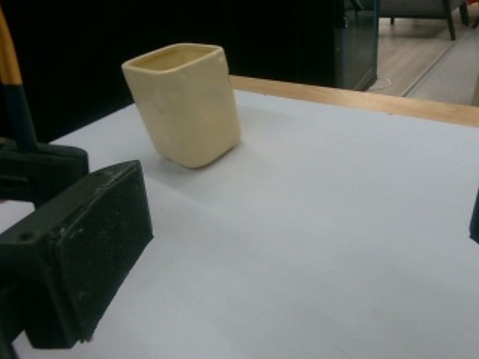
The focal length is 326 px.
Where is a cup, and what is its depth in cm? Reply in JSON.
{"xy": [183, 102], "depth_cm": 30.5}
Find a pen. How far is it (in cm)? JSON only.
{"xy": [5, 68], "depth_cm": 14.7}
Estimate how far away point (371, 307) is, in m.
0.205
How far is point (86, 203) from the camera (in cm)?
6.4
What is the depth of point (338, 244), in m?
0.249
